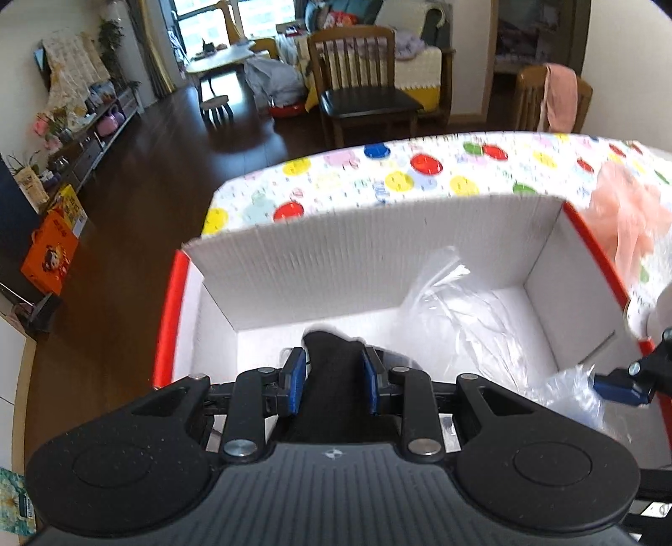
viewer distance to pixel <243, 82> - 3.0 m
viewer distance to pixel <232, 140> - 2.1 m
viewer distance to pixel <219, 137> - 2.2 m
